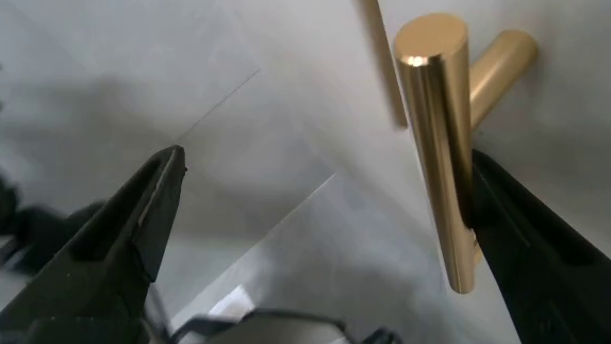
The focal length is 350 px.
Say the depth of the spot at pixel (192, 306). 946 mm
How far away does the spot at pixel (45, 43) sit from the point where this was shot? 468 mm
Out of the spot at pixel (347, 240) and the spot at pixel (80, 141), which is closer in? the spot at pixel (80, 141)
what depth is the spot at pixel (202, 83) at 609 mm
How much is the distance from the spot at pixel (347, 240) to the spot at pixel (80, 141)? 640 mm
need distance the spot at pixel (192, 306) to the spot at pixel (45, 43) 731 mm
